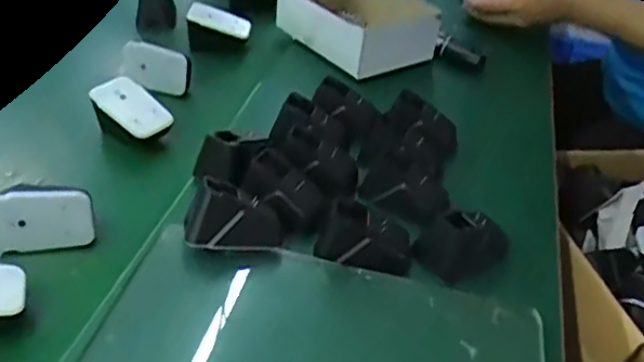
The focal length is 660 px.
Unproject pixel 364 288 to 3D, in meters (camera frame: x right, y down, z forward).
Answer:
(0.030, 0.076, 0.467)

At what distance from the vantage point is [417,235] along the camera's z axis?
0.506m

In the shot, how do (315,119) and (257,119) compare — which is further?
(257,119)

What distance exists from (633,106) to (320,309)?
25.43 inches

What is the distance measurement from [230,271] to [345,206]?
9.5 centimetres

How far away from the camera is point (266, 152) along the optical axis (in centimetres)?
51.5

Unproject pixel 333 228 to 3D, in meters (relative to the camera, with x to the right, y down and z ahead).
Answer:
(0.009, 0.034, 0.473)

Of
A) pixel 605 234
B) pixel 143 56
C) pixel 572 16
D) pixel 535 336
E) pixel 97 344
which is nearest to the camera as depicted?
pixel 97 344

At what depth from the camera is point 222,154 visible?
1.710 feet

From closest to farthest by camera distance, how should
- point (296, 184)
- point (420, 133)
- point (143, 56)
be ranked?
point (296, 184), point (420, 133), point (143, 56)

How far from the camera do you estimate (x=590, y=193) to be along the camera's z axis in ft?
2.572

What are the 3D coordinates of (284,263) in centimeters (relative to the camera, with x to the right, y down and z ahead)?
(-2.7, 5.9, 47.1)

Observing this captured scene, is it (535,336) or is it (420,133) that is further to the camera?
(420,133)

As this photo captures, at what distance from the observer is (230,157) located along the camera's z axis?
51.9 cm

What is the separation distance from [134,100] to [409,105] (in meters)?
0.243

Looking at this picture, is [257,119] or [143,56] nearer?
[143,56]

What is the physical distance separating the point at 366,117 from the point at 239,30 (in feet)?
0.680

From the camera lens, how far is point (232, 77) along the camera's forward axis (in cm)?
75.8

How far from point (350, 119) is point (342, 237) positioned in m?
0.161

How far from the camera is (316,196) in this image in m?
0.520

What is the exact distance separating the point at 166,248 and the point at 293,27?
0.370 m

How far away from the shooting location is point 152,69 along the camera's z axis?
0.654 meters

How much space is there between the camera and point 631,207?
0.725 meters
